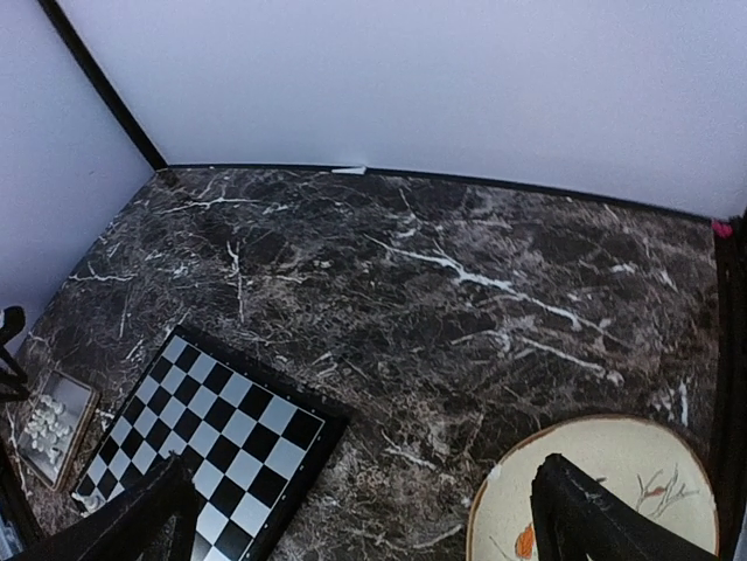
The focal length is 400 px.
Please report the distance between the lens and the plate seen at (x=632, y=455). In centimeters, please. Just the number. 24.1
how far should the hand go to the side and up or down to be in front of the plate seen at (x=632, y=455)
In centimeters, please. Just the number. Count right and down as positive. [+20.8, +13.8]
